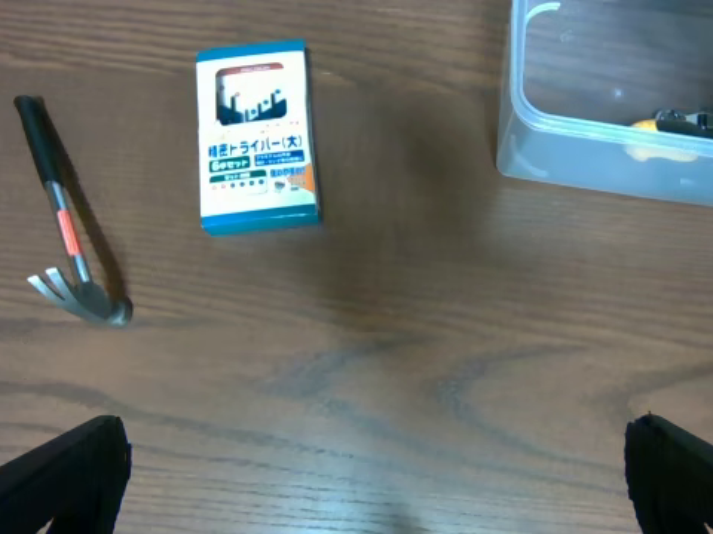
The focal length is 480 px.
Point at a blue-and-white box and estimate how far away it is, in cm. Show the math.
Position in the image: (256, 128)
Opposite edges: (199, 142), (310, 133)
Span in the image = sqrt((310 - 199)^2 + (142 - 133)^2) = 111 px
Real span ≈ 7.6 cm
Distance = focal length * real span / span in the image = 480 * 7.6 / 111 = 32.9 cm
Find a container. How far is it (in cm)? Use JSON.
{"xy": [612, 60], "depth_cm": 36.4}
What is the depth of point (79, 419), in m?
0.304
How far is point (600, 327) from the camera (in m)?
0.318
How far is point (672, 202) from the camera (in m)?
0.338
